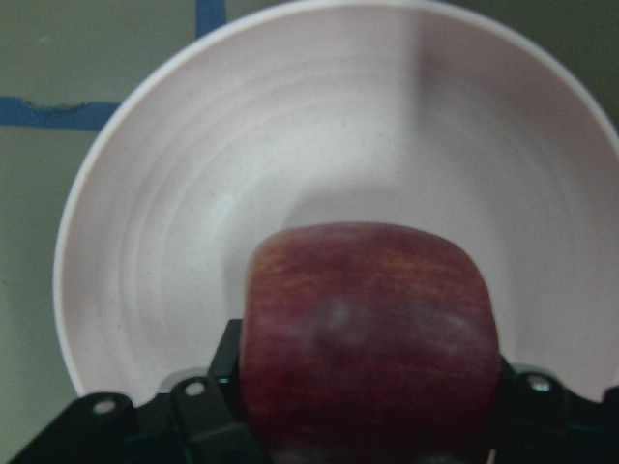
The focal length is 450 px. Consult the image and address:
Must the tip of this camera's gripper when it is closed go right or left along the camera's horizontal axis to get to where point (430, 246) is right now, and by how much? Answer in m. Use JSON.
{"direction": "right", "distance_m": 0.019}

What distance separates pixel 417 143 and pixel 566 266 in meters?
0.07

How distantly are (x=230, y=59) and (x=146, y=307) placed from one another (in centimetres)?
9.3

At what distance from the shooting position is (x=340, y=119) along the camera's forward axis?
0.506 ft

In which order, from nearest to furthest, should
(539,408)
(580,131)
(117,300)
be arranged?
(539,408) → (580,131) → (117,300)

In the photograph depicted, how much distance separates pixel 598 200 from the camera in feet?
0.48

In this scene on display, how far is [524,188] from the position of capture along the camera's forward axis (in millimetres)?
159

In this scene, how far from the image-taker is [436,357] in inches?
4.18

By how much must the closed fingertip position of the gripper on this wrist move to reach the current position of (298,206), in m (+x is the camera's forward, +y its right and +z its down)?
(0.005, -0.018, -0.047)

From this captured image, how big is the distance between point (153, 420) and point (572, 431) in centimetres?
9.0

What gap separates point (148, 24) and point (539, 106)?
129 mm

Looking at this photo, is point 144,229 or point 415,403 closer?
point 415,403

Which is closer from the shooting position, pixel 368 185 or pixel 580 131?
pixel 580 131

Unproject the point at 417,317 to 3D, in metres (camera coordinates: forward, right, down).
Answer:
(0.108, 0.024, 0.021)

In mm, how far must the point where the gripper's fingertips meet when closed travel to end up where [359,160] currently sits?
63

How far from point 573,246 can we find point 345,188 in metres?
0.08

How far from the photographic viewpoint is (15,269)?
171 mm

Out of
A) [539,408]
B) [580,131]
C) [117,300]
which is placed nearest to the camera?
[539,408]

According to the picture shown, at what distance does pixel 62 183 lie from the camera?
163mm

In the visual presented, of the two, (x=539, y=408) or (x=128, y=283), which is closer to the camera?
(x=539, y=408)

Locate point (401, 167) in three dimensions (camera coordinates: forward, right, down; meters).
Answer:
(0.161, 0.030, -0.022)

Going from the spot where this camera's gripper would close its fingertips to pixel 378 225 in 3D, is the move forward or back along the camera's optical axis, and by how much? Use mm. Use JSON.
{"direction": "back", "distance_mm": 25}

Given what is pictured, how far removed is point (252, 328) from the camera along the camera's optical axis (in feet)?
0.37

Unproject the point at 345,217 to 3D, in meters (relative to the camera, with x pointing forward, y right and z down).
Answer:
(0.166, 0.010, -0.005)

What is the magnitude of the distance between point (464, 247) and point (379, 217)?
0.04 m

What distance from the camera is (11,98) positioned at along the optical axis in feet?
0.51

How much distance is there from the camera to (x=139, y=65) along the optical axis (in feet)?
0.50
